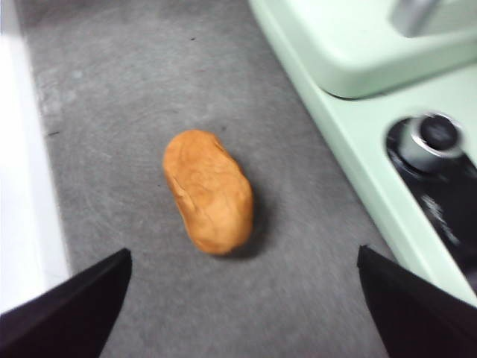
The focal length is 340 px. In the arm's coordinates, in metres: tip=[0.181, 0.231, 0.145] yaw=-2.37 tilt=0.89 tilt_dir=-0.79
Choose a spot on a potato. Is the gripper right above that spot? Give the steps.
Potato: at (209, 191)
Spot straight below the gripper: (245, 309)
Error right in the picture ≈ -0.024 m
Error up in the picture ≈ 0.064 m
Picture right, in the arm's axes = (cos(yaw), sin(yaw)) = (cos(-2.37), sin(-2.37)) = (-0.717, -0.697)
Picture up, in the arm's axes = (-sin(yaw), cos(yaw)) = (0.697, -0.717)
Move = error right × picture right + error up × picture up = -0.024 × (-0.717, -0.697) + 0.064 × (0.697, -0.717) = (0.062, -0.029) m
New position = tip + move = (0.181, 0.231) + (0.062, -0.029) = (0.243, 0.202) m
Distance to move = √(0.062² + (-0.029)²) = 0.068 m
Lined up (within 0.02 m)? 0.068 ≥ 0.02, so no
